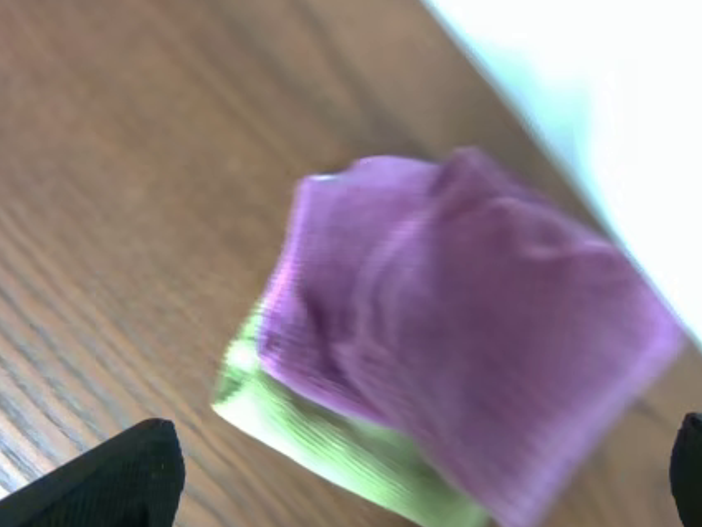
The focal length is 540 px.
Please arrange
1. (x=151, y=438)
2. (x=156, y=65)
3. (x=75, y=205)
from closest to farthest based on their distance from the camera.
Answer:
1. (x=151, y=438)
2. (x=75, y=205)
3. (x=156, y=65)

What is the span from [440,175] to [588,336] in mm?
102

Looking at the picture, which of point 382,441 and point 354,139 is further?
point 354,139

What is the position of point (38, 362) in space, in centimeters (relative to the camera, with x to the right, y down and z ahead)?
(-14.0, 4.5, 26.1)

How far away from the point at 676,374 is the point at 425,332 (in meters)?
0.244

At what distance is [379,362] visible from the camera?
0.223m

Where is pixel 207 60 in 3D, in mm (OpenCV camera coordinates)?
(-78, -113, 305)

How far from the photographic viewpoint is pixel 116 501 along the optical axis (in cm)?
8.2

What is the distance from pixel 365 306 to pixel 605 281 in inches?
4.50

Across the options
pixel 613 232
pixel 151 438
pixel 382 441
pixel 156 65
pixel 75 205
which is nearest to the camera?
pixel 151 438

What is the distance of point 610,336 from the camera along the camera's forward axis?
0.238m

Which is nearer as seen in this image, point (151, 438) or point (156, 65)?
point (151, 438)

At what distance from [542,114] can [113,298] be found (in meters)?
0.290

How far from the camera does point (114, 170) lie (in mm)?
284

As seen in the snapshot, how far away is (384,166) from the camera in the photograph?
0.816 ft

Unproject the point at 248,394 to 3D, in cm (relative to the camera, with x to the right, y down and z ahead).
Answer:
(-4.2, 5.4, 23.1)

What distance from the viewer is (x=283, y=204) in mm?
303

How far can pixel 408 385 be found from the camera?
0.224 meters

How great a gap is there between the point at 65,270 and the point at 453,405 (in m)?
0.192

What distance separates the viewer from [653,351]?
0.238 meters

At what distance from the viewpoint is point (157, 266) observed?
11.07 inches

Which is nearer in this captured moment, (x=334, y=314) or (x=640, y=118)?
(x=334, y=314)

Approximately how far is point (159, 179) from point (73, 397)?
0.111 metres
